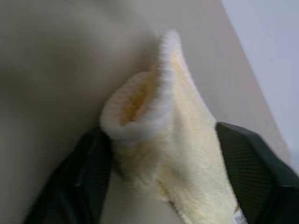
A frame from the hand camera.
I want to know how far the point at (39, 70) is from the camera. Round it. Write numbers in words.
Eight centimetres.

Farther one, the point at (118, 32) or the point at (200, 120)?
The point at (200, 120).

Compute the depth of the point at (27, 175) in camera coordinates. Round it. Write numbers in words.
Seven centimetres.

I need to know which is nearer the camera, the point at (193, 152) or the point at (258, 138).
The point at (258, 138).

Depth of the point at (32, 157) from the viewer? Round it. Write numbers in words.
Seven centimetres.

